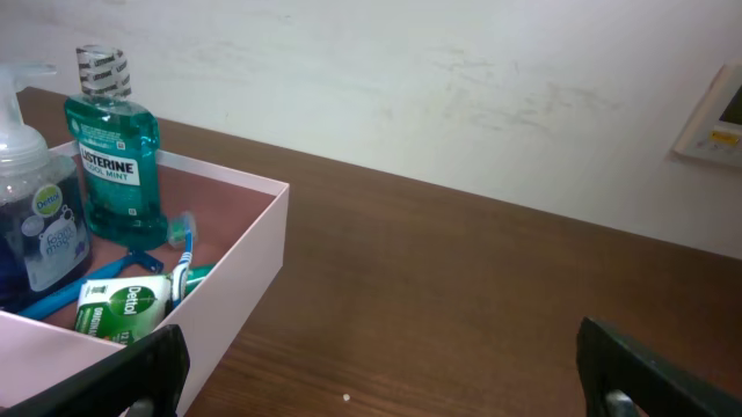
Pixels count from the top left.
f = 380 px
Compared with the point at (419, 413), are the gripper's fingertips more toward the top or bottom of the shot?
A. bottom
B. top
B. top
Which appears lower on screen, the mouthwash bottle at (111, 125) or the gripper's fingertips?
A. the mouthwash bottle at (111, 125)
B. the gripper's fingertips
B. the gripper's fingertips
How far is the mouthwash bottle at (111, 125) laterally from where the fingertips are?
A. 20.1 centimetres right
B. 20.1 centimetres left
B. 20.1 centimetres left
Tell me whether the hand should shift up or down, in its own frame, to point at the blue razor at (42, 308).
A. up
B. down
B. down
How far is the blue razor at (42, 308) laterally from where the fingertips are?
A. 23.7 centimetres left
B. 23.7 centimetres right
A. 23.7 centimetres left
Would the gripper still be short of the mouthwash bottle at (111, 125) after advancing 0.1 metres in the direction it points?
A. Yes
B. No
A. Yes
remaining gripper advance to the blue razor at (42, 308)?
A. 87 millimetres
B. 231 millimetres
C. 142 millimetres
C. 142 millimetres
